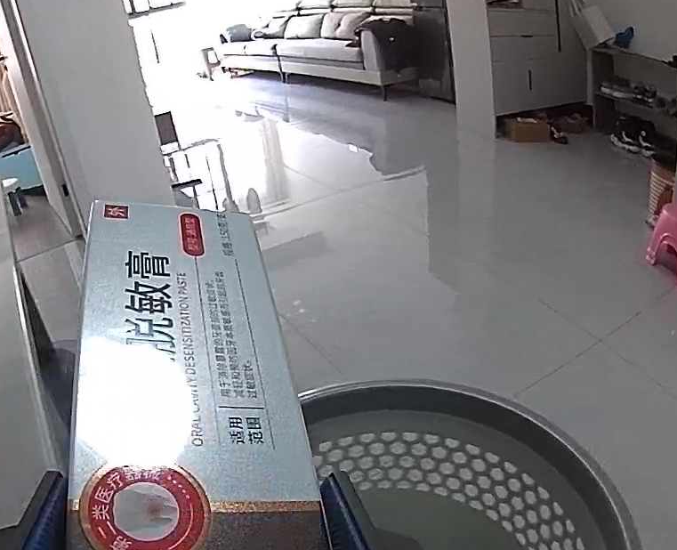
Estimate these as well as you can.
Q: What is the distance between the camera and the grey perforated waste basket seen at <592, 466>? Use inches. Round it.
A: approx. 11in
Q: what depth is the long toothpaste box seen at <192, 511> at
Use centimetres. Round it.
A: approx. 9cm
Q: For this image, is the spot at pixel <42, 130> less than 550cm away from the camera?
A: yep
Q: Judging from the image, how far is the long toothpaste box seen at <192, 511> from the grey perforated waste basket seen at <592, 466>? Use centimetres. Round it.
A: approx. 26cm
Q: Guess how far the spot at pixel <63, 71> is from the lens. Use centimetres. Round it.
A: approx. 194cm
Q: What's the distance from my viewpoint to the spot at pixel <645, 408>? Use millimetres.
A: approx. 1299mm
